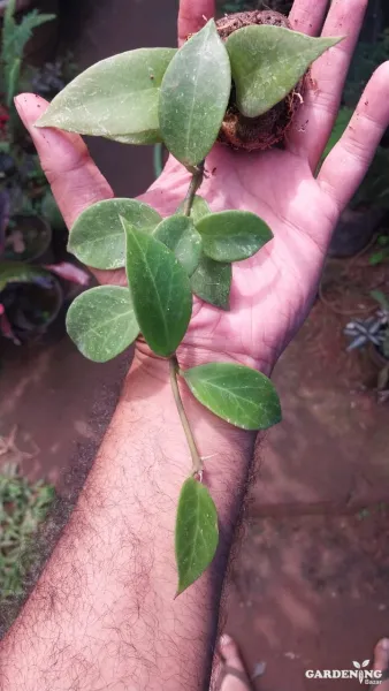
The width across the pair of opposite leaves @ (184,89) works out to 1.9 inches.
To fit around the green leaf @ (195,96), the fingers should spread 1.1 inches.
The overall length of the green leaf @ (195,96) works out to 2.4 inches.
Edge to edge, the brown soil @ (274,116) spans 1.3 inches.
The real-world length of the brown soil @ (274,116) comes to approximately 2.6 inches.
